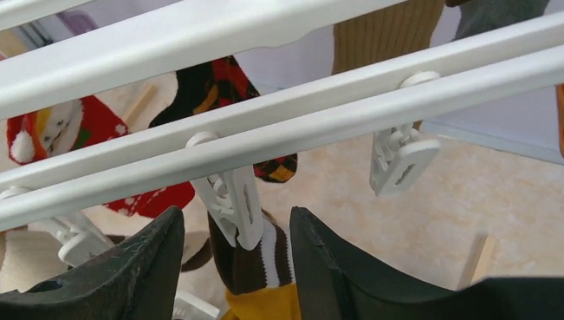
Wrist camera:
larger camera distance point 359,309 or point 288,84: Point 288,84
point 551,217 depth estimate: 0.567m
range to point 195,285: 0.538m
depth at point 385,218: 0.573m
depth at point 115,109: 0.671m
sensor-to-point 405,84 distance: 0.121m
